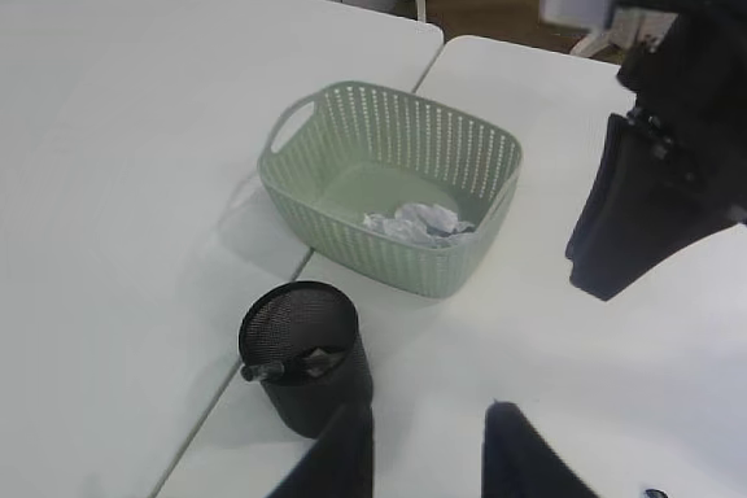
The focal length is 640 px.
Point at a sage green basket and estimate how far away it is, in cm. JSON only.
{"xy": [376, 148], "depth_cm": 64.8}
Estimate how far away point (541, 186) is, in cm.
63.8
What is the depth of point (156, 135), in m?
0.709
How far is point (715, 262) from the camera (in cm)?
57.6
